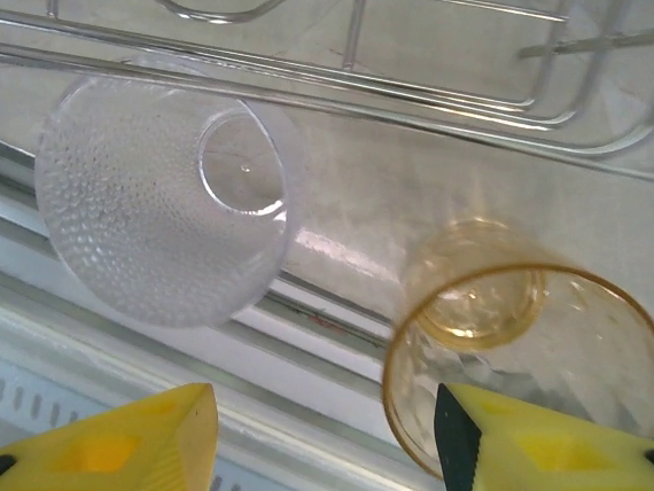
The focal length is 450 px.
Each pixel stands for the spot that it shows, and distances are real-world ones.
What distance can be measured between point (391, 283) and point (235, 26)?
125 millimetres

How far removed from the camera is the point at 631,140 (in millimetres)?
170

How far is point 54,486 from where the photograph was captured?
0.06 meters

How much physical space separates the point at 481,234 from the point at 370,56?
8.4cm

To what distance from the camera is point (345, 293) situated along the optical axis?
0.666 feet

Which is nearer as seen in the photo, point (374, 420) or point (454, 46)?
point (454, 46)

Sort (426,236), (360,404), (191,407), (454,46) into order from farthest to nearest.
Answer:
(360,404) > (426,236) > (454,46) > (191,407)

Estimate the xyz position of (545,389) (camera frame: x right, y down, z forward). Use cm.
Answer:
(9.8, 6.5, 20.4)

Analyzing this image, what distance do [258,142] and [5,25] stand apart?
0.12 m

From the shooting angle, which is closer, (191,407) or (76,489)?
(76,489)

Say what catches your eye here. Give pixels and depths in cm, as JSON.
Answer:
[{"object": "dish rack", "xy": [440, 98], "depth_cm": 17.4}]

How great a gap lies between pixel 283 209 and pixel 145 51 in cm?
8.8

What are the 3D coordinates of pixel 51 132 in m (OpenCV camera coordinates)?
(-0.072, -0.030, 0.115)

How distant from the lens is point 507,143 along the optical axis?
0.18 metres

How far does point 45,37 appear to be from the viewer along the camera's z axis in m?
0.19

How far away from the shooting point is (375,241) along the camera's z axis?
7.67 inches

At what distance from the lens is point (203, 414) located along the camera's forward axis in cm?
8.4

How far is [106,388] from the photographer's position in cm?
23.5
